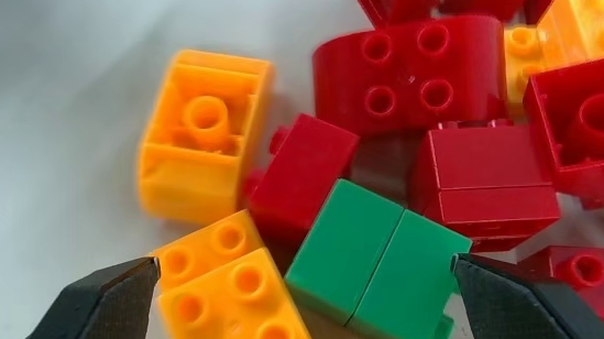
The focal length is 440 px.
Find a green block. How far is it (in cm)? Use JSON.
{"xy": [329, 275], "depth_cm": 10.2}
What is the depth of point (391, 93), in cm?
11.5
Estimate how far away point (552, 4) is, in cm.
12.1
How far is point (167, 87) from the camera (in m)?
0.122
